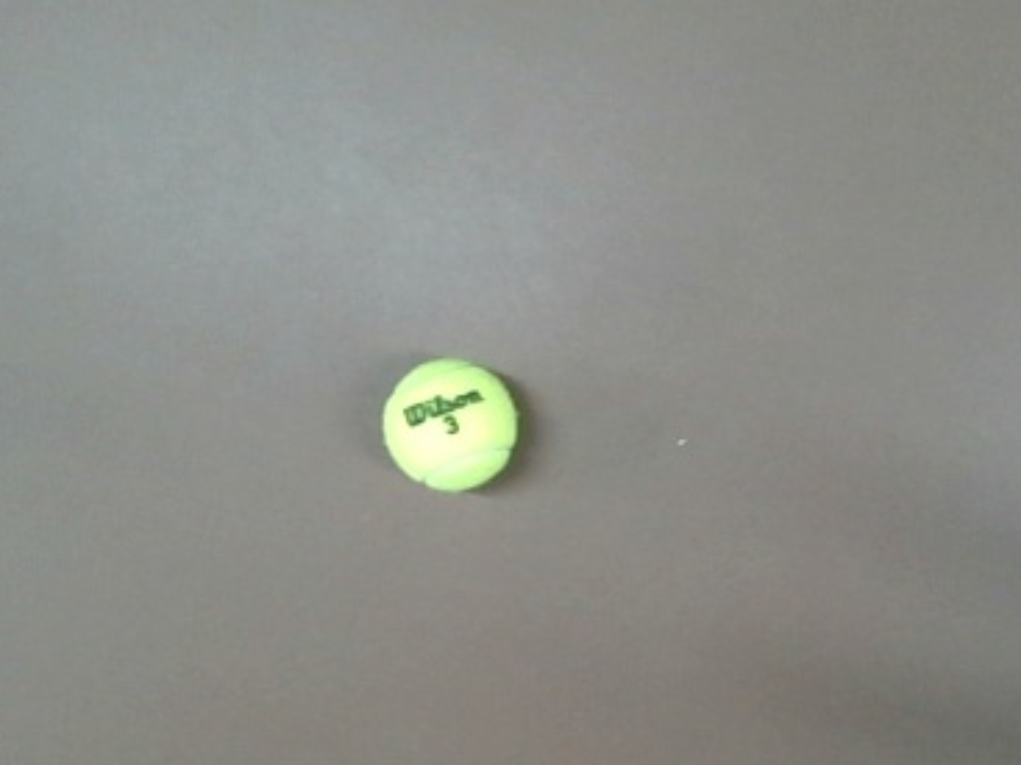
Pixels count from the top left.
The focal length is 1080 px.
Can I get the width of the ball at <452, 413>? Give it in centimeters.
6.7 cm
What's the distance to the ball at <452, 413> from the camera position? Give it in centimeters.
54.6 cm
